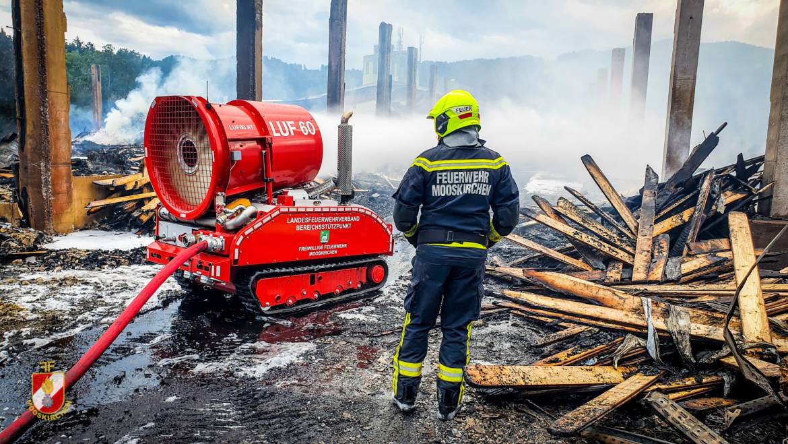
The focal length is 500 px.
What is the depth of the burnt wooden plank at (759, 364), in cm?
313.1
